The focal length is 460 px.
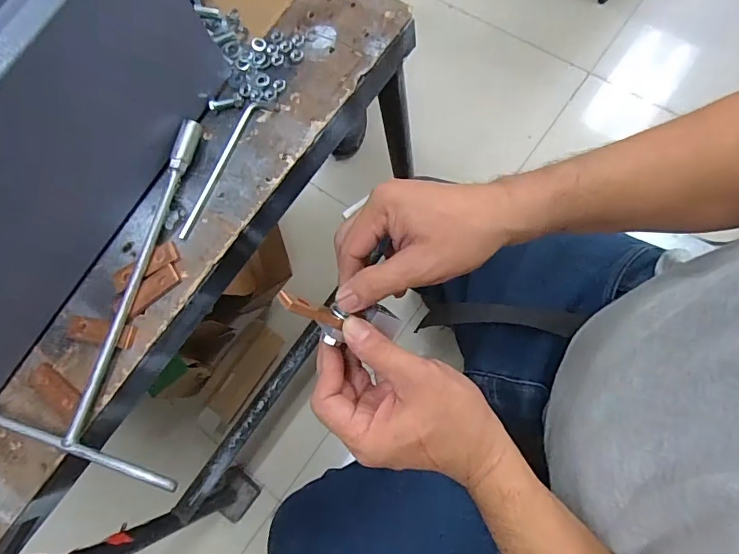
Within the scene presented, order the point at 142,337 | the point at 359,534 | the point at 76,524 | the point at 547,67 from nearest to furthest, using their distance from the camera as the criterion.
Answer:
the point at 142,337, the point at 359,534, the point at 76,524, the point at 547,67

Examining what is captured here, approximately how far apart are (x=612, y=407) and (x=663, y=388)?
0.040 m

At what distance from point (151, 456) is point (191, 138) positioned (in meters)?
0.736

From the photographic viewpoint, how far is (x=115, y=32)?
389 mm

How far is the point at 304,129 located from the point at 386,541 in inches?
16.31

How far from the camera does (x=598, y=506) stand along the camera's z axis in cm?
30.9

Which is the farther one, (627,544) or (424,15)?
(424,15)

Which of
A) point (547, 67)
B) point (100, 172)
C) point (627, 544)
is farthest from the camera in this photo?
point (547, 67)

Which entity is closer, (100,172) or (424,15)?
(100,172)

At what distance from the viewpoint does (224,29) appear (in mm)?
444

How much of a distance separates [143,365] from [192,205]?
0.142 meters

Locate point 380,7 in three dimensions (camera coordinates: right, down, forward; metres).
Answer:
(0.010, -0.248, 0.427)

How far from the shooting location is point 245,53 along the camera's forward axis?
436 mm

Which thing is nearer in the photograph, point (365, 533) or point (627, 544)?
point (627, 544)

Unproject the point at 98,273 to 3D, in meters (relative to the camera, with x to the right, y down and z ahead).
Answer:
(-0.235, -0.003, 0.401)

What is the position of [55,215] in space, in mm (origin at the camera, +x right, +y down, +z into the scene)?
(-282, -55, 415)

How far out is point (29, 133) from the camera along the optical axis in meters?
0.403

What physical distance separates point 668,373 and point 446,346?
29.7 centimetres

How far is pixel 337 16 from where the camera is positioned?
431mm

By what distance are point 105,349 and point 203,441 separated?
2.223ft

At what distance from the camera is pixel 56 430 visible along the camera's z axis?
1.189 feet

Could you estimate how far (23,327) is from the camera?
39.9 centimetres

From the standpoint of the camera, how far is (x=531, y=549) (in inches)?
10.44
